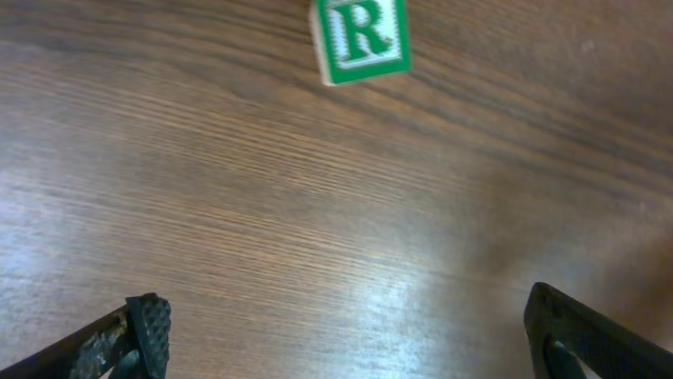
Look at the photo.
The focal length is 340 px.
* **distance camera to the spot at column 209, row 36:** 14.0 centimeters
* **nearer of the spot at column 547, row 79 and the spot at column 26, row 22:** The spot at column 26, row 22
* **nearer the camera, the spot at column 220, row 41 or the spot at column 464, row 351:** The spot at column 220, row 41
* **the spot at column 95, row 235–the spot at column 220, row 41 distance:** 10.7 centimeters
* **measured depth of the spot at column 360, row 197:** 16.8 centimeters
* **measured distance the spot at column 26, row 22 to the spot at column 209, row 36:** 6.8 centimeters
